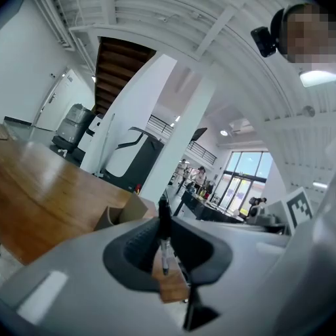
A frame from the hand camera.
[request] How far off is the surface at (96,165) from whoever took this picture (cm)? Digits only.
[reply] 123.1
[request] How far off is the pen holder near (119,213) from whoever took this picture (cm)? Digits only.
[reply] 25.8
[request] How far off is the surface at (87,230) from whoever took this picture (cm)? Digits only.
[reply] 20.5
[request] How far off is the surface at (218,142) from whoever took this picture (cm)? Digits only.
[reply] 630.8
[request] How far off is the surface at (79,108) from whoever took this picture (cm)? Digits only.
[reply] 148.9
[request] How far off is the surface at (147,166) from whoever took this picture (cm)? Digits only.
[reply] 141.0
